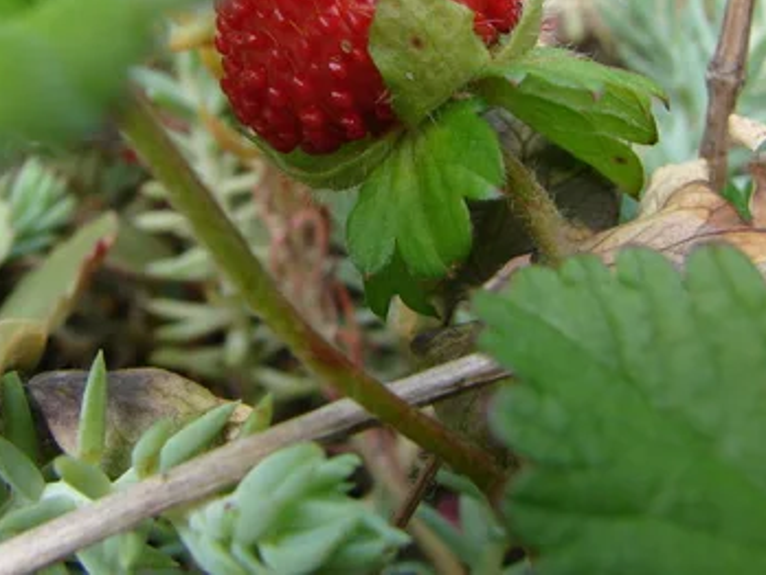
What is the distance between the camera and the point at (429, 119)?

8.3 cm.

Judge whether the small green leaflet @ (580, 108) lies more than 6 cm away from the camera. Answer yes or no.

Yes.

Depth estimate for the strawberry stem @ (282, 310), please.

7.7 cm.

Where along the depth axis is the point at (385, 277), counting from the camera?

8.5 cm.

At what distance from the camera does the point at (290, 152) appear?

8.7 cm.

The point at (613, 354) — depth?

7.4 cm.

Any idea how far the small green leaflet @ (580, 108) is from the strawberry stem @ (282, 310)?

1.6 cm.

